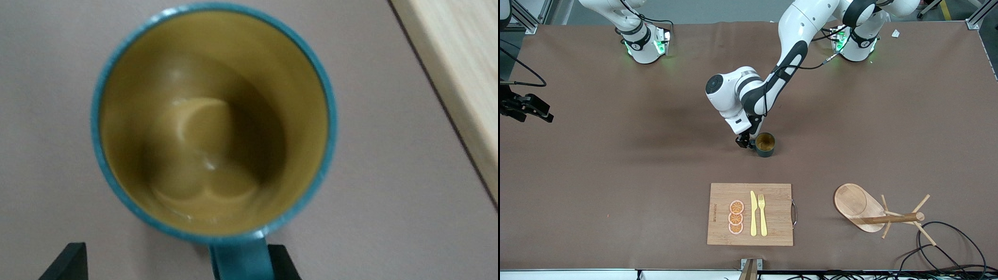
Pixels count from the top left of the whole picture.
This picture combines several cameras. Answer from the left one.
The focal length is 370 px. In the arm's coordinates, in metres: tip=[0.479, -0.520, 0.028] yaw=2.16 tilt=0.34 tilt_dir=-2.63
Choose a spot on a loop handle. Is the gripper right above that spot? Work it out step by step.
Loop handle: pixel (239, 274)
Where the gripper would land: (178, 262)
Error right in the picture ≈ 0.024 m
Error up in the picture ≈ 0.003 m
Picture right, in the arm's axes = (cos(yaw), sin(yaw)) = (cos(2.16), sin(2.16)) = (-0.556, 0.831)
Picture up, in the arm's axes = (-sin(yaw), cos(yaw)) = (-0.831, -0.556)
Move = error right * picture right + error up * picture up = 0.024 * (-0.556, 0.831) + 0.003 * (-0.831, -0.556) = (-0.016, 0.018) m
Goal = tip + move = (0.479, -0.520) + (-0.016, 0.018) = (0.463, -0.502) m
Length of the move = sqrt((-0.016)^2 + 0.018^2) = 0.024 m
Lined up (within 0.02 m)? 0.024 >= 0.02, so no
